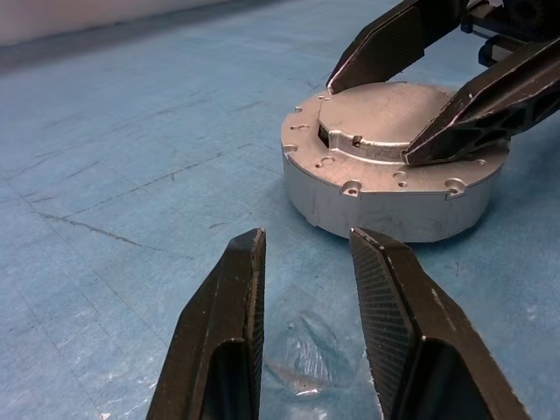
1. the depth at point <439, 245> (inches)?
Approx. 5.6 inches.
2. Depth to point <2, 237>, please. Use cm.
Approx. 16.4 centimeters.
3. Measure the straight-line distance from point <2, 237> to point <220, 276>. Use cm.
Approx. 15.2 centimeters.
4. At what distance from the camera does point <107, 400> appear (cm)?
Approx. 10.2 centimeters.
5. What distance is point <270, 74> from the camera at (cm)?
Approx. 32.2 centimeters.
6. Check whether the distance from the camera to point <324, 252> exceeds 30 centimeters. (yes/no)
No.
